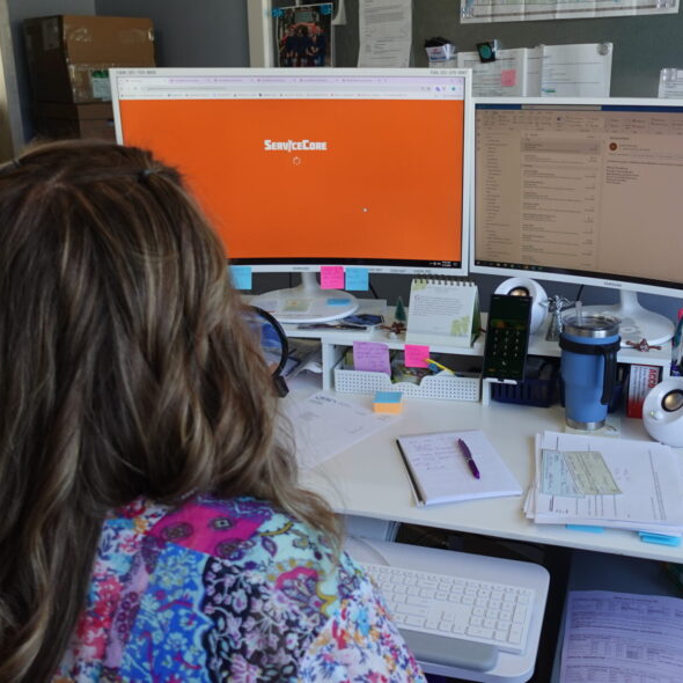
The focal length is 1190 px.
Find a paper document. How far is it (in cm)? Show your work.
Pixel: (628, 475)
Edges: (536, 476), (682, 493)
Apparent span = √((682 − 536)² + (493 − 476)²) = 147 px
Physical span ≈ 20.3 cm
Depth = focal length × physical span / apparent span = 1190 × 20.3 / 147 = 164.3 cm
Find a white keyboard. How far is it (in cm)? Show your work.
Pixel: (456, 606)
Edges: (357, 562), (530, 623)
Apparent span = √((530 − 357)² + (623 − 562)²) = 183 px
Physical span ≈ 24.3 cm
Depth = focal length × physical span / apparent span = 1190 × 24.3 / 183 = 158.0 cm
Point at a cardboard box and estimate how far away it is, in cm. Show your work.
Pixel: (83, 54)
Edges: (28, 68), (153, 37)
Apparent span = √((153 − 28)² + (68 − 37)²) = 129 px
Physical span ≈ 33.3 cm
Depth = focal length × physical span / apparent span = 1190 × 33.3 / 129 = 307.2 cm
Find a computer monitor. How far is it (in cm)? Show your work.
Pixel: (314, 164)
Edges: (115, 115), (467, 207)
Apparent span = √((467 − 115)² + (207 − 115)²) = 364 px
Physical span ≈ 61.5 cm
Depth = focal length × physical span / apparent span = 1190 × 61.5 / 364 = 201.1 cm
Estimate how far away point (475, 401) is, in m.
1.973
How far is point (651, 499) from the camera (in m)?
1.633
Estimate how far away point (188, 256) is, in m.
1.124
